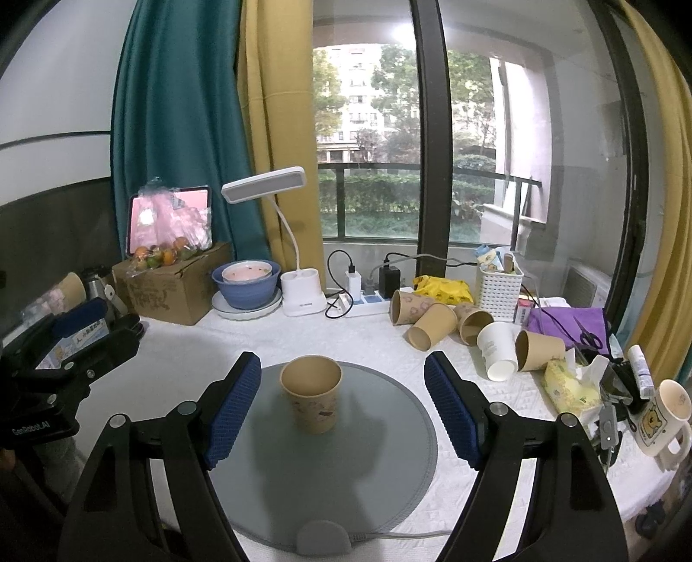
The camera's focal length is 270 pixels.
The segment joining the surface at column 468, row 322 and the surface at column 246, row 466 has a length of 44.4 cm.
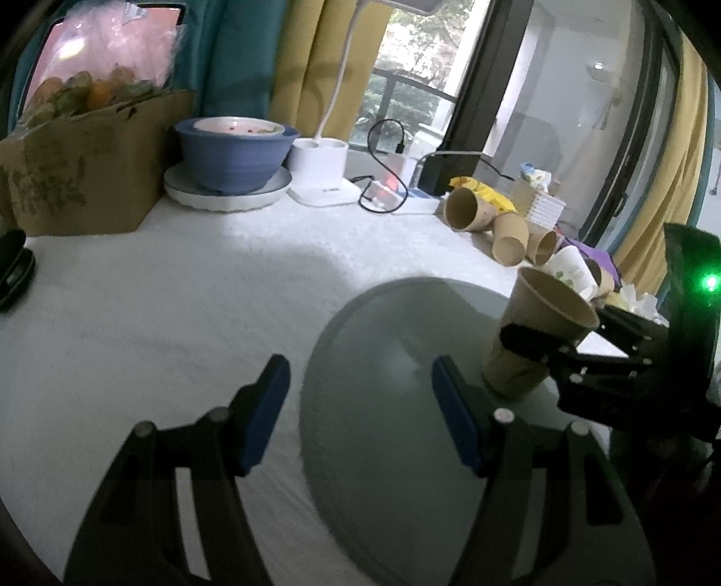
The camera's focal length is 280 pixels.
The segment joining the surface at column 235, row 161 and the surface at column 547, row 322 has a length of 32.1 cm.
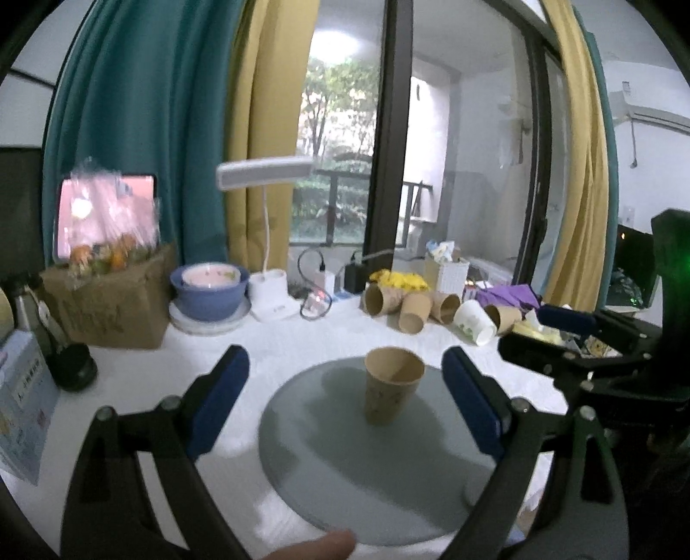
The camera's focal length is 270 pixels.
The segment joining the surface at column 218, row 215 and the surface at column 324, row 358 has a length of 35.5 cm.
